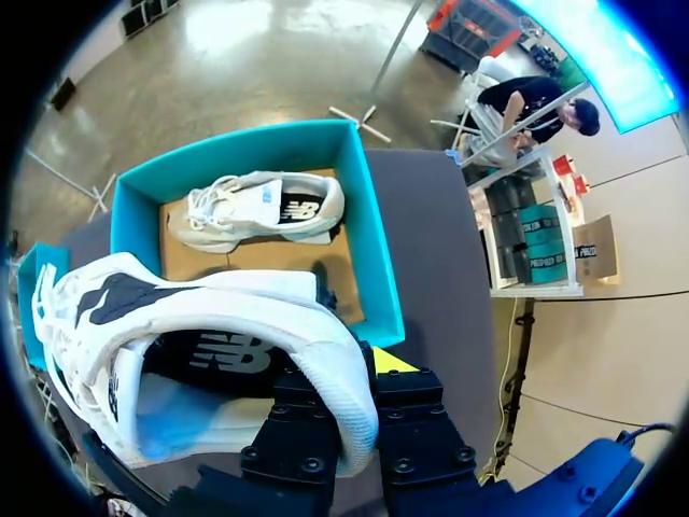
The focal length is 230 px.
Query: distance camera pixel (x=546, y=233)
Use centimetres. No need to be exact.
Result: 96
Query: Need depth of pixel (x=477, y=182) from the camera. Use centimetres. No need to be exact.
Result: 137
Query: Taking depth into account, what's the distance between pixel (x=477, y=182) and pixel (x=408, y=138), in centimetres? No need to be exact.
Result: 58
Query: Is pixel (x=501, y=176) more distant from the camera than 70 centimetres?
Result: Yes.
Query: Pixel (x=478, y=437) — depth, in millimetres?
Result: 442
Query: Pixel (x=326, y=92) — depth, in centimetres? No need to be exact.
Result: 128
